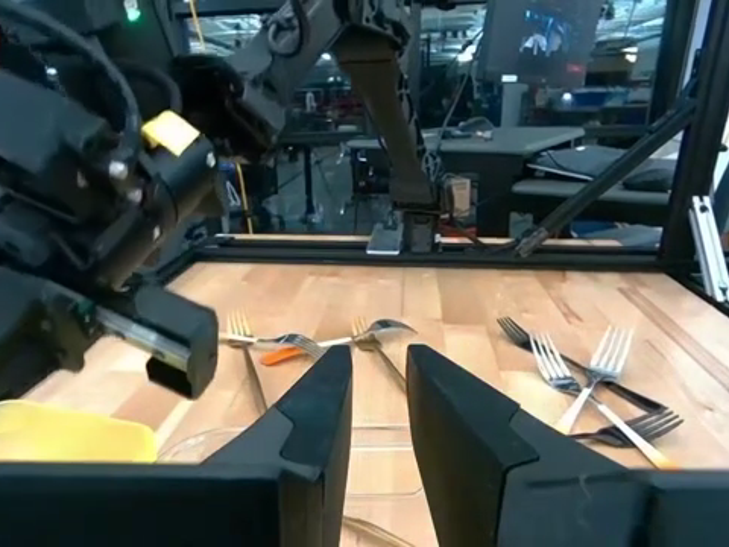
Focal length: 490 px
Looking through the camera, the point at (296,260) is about 0.784 m away.
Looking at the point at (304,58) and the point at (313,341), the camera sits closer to the point at (304,58).
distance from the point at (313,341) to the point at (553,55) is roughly 0.993 m
